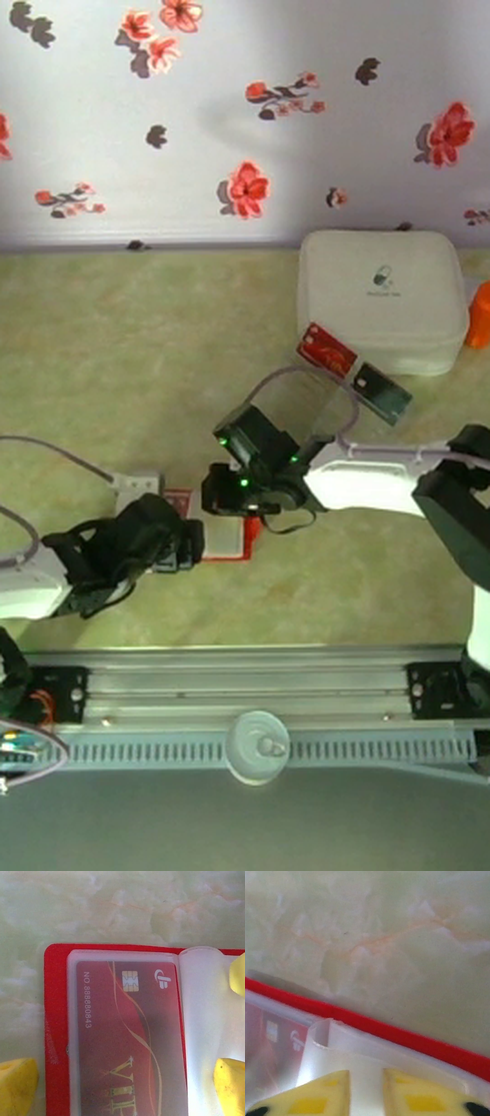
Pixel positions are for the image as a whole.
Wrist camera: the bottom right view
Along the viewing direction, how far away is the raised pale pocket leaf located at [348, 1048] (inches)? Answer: Roughly 4.1 in from the viewpoint.
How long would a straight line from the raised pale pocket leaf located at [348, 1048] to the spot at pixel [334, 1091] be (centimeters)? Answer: Close to 3.2 cm.
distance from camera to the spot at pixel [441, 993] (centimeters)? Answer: Approximately 8.9 cm.
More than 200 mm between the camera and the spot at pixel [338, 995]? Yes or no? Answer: No.
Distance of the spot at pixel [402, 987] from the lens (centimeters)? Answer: About 9.6 cm from the camera.
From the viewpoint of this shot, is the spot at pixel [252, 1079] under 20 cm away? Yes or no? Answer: Yes.
